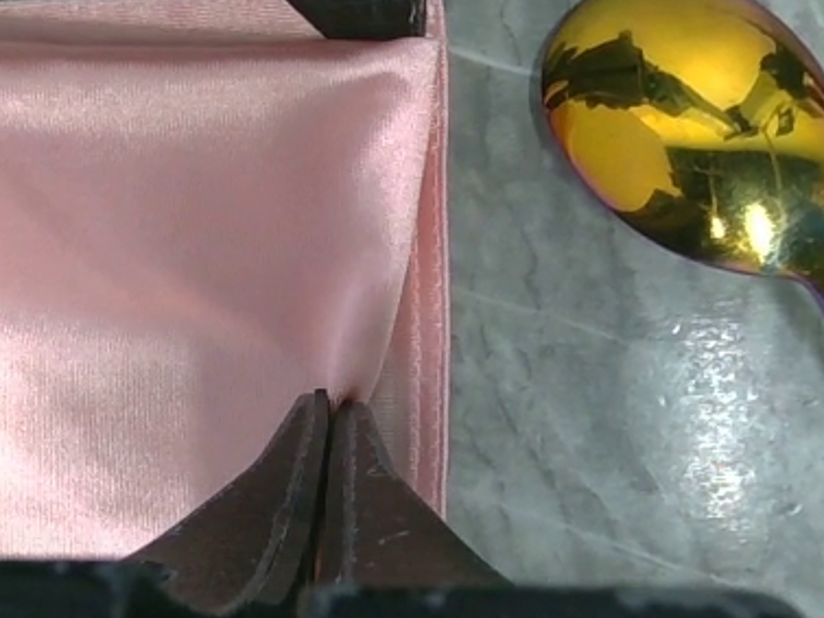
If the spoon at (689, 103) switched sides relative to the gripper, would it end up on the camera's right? No.
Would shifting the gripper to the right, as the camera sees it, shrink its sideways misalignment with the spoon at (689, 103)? Yes.
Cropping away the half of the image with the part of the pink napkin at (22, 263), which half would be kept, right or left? Right.
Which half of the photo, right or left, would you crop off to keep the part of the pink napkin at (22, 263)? Right.
